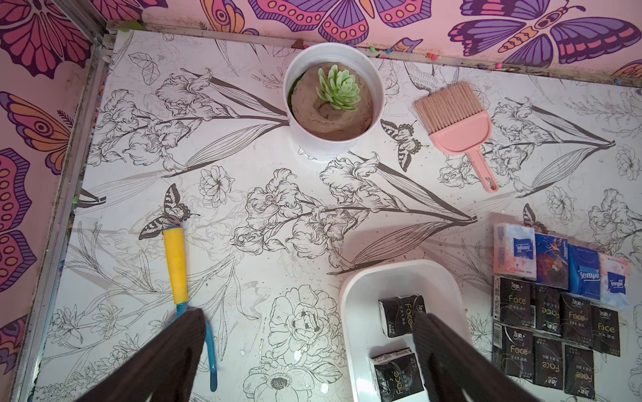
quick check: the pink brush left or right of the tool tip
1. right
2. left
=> 1
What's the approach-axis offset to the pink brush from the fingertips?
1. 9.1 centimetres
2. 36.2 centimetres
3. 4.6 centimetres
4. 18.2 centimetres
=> 2
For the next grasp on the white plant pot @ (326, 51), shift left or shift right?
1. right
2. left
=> 1
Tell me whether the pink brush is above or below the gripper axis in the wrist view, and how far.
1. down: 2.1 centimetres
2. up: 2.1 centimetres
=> 2
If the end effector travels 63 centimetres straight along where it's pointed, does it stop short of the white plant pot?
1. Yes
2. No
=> 2
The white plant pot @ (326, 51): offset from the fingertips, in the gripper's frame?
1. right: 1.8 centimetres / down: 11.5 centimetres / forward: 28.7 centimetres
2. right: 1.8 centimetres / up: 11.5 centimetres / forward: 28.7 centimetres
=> 2
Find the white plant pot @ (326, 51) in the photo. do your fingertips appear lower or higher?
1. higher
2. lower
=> 2
